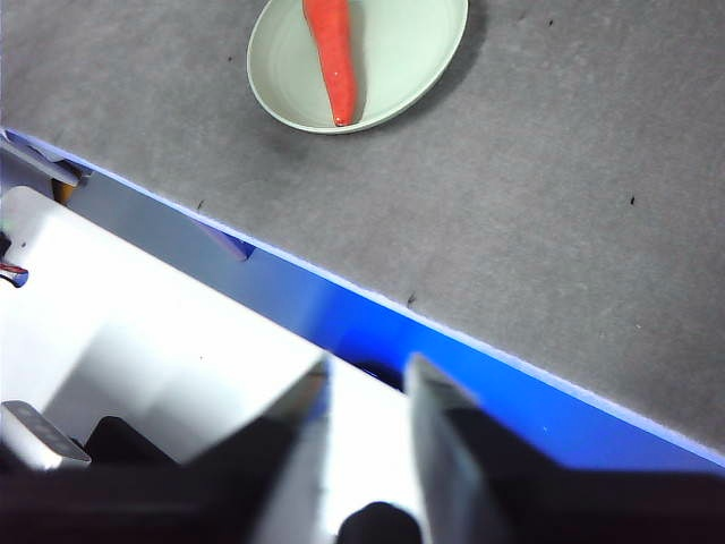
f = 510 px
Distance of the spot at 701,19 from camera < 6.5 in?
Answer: Nope.
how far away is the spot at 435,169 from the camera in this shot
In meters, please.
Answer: 0.392 m.
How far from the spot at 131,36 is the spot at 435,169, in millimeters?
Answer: 390 mm.
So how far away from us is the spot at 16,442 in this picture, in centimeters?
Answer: 34.5 cm.
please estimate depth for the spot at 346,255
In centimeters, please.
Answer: 39.2 cm.
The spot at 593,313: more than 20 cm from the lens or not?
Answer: Yep.
